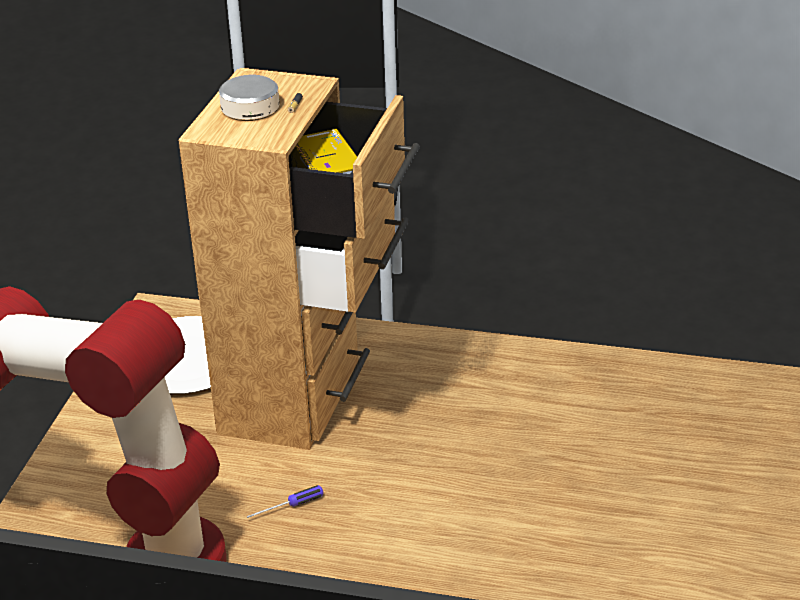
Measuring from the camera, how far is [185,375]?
245.9 cm

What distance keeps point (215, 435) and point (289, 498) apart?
0.214 m

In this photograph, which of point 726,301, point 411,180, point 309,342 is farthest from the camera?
point 411,180

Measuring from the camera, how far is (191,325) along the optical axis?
8.415 ft

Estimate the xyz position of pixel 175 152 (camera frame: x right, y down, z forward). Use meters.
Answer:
(-0.704, -0.462, 4.559)

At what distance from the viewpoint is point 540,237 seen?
4.102 m

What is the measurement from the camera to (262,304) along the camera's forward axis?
2.157m

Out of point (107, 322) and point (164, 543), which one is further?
point (164, 543)

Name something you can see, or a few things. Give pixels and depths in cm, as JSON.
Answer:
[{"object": "can", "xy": [249, 97], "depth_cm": 205.8}]

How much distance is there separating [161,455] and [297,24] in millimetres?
1858

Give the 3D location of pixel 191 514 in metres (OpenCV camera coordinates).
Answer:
(-0.289, 0.298, 2.018)

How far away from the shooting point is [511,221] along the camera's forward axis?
417.5 cm

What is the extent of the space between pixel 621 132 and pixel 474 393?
7.741 feet

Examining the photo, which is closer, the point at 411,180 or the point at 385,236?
the point at 385,236

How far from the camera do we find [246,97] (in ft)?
6.754

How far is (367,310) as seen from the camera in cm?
383.3

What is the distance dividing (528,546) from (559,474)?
0.540ft

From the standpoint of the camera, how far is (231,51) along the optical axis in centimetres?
362.5
